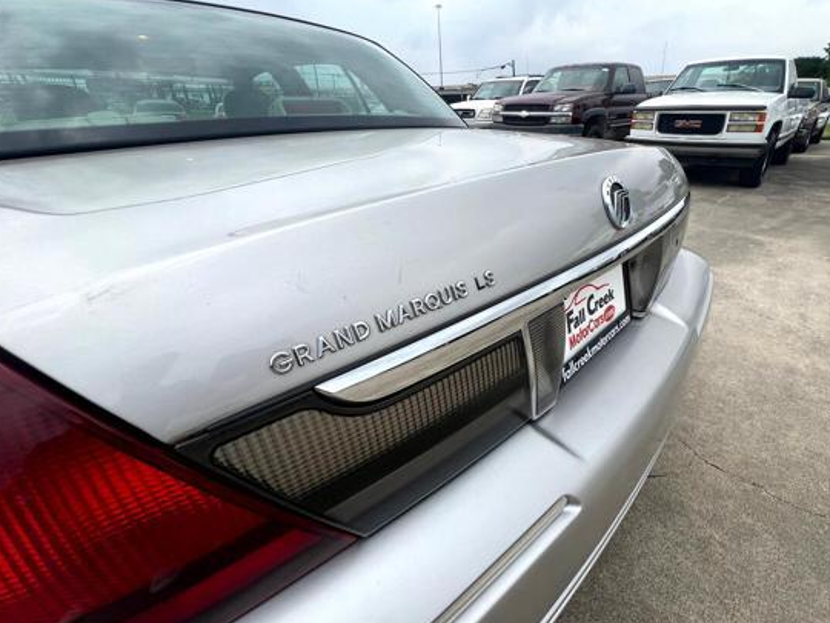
the dealer license plate @ <594, 319> distance from lens	42.7 inches.
the dealer license plate @ <594, 319> to the grand marquis ls badge @ <377, 323> dist	20.8 inches.
which nearer the spot at pixel <484, 251> vs the spot at pixel <329, 336>	The spot at pixel <329, 336>.
